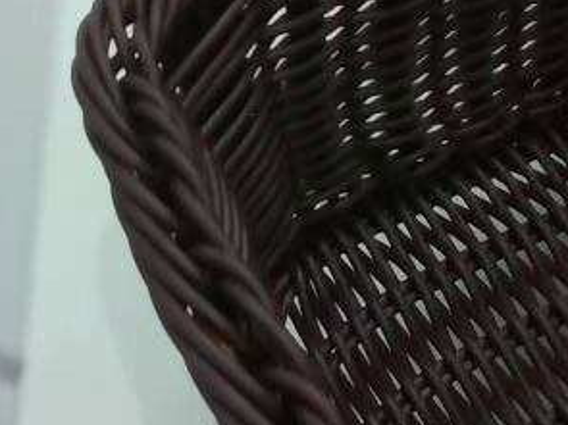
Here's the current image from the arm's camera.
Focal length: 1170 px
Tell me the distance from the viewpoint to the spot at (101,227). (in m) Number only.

0.385

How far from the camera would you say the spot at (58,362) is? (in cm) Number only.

37.3

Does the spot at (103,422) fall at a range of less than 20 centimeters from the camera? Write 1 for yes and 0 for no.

0

